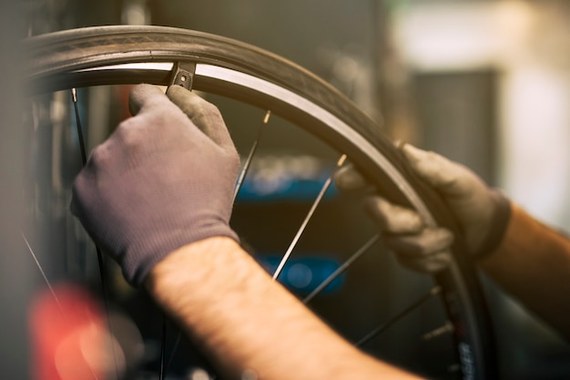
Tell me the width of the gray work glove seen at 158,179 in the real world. About 11.8 cm.
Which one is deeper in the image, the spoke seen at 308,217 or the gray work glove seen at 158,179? The spoke is further.
